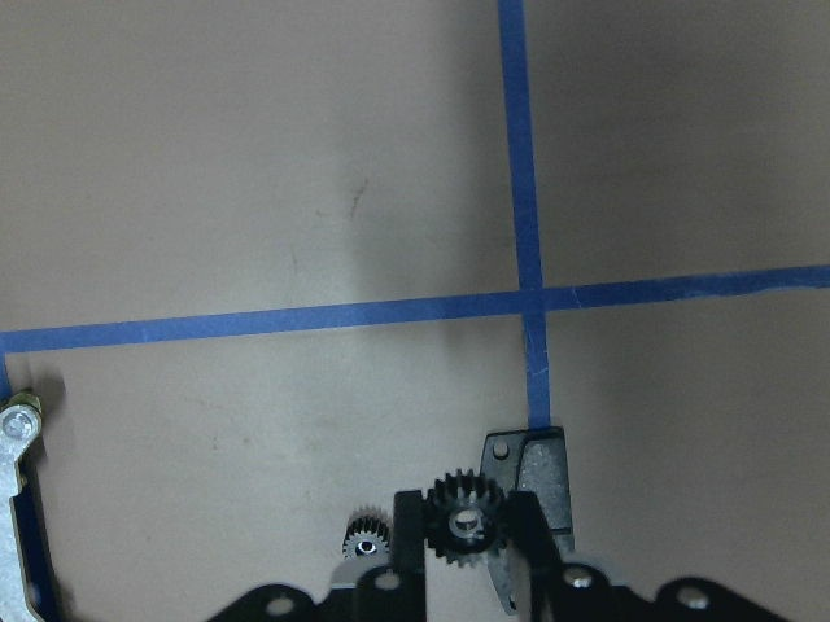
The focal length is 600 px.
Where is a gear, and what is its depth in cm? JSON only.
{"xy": [464, 534], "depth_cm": 14.0}
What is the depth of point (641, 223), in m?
0.254
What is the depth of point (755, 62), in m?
0.242
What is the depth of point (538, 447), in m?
0.261
